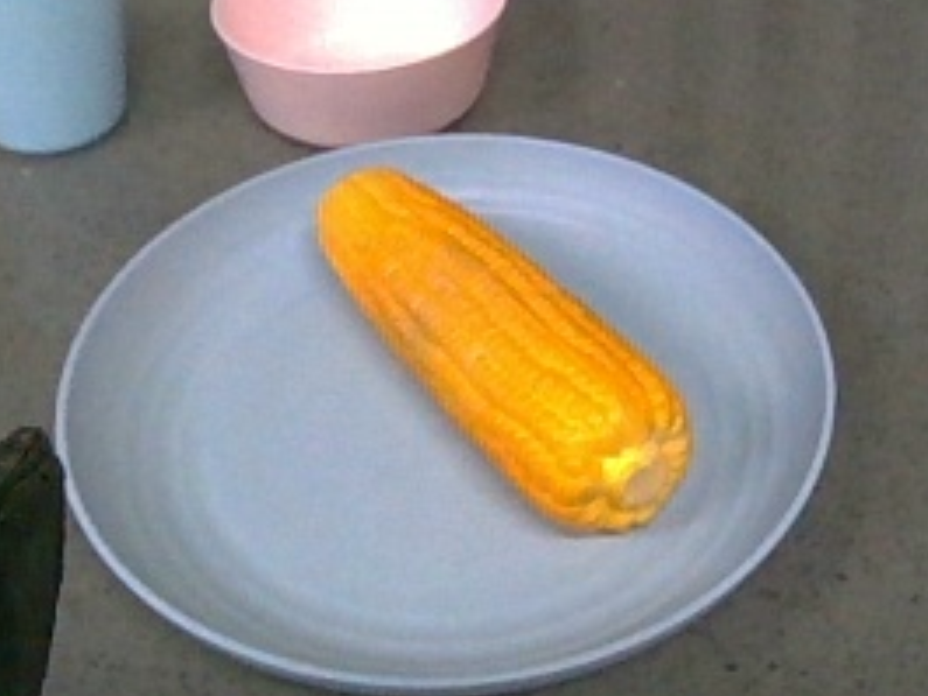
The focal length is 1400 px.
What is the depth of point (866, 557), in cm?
38.1
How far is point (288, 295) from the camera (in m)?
0.47
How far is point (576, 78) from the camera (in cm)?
60.1
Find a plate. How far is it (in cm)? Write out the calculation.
Position in the image: (274, 484)
Edge pixels: (57, 416), (831, 416)
Span in the image = 831 - 57 = 774 px
Real span: about 21.8 cm
Depth = focal length * real span / span in the image = 1400 * 21.8 / 774 = 39.4 cm
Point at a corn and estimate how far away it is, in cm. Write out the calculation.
Position in the image: (537, 379)
Edge pixels: (441, 403), (558, 287)
Span in the image = sqrt((558 - 441)^2 + (403 - 287)^2) = 165 px
Real span: about 4.7 cm
Depth = focal length * real span / span in the image = 1400 * 4.7 / 165 = 39.9 cm
